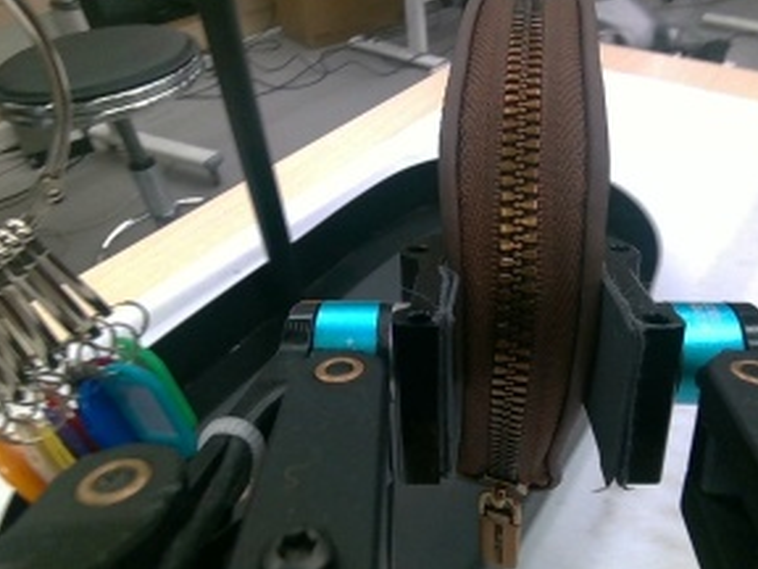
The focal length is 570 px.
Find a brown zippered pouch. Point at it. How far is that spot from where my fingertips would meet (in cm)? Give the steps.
Where the fingertips would meet: at (512, 314), depth ≈ 11.4 cm
Brown zippered pouch: at (522, 130), depth ≈ 8.7 cm
Ahead = object depth − fingertip depth = 8.7 − 11.4 = -2.7 cm
Right of the fingertips ≈ -0.1 cm
Down from the fingertips ≈ -3.0 cm
Distance = √(ahead² + right² + down²) = √((-2.7)² + (-0.1)² + (-3.0)²) = 4.0 cm
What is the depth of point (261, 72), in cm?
220.2
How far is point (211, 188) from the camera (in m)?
1.566
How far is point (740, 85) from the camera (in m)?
0.479
